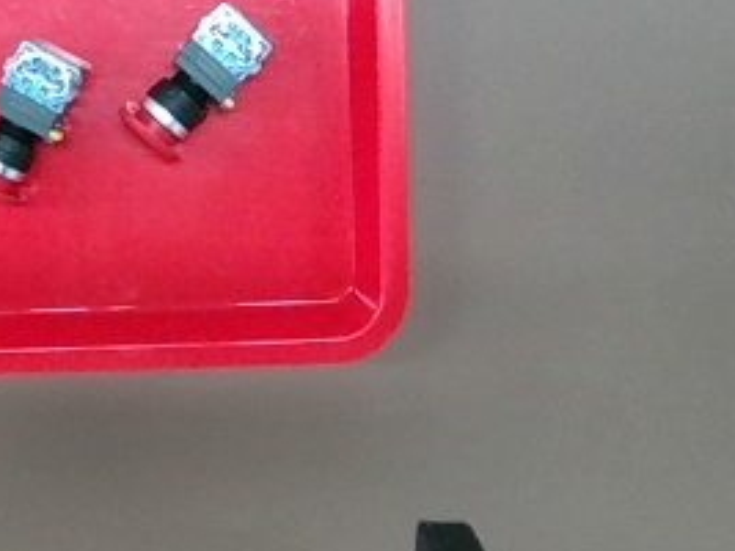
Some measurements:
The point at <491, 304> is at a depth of 0.586 metres.
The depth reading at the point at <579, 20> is 0.561 metres.
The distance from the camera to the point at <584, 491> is 0.617 metres.
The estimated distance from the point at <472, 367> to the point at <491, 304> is 0.035 metres.
